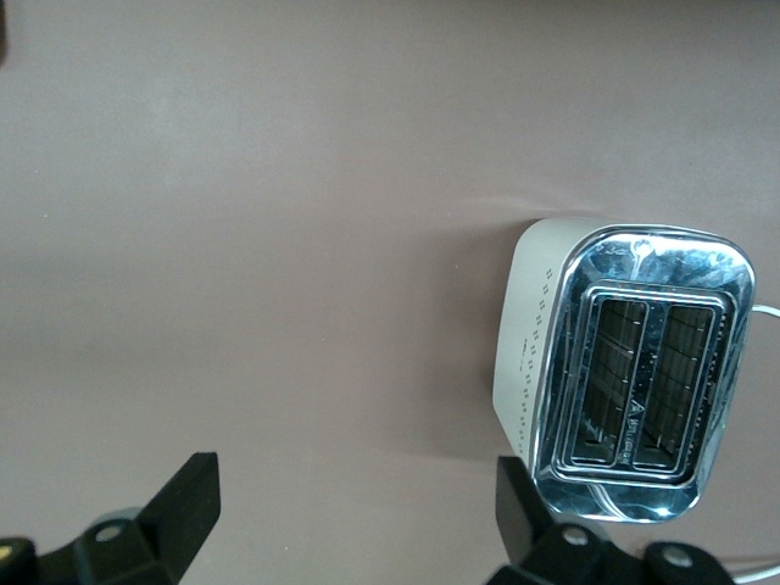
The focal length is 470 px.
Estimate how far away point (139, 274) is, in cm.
53.6
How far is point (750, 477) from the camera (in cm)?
58.5
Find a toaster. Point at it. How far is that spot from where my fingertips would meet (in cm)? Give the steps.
Where the fingertips would meet: pixel (362, 466), depth: about 16.4 cm
Toaster: pixel (627, 317), depth: about 36.8 cm
Forward = object depth - fingertip depth = 36.8 - 16.4 = 20.4 cm
Right of the fingertips: about 19.4 cm
Down from the fingertips: about -4.2 cm
Distance = sqrt(forward^2 + right^2 + down^2) = sqrt(20.4^2 + 19.4^2 + (-4.2)^2) = 28.5 cm
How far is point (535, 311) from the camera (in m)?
0.41
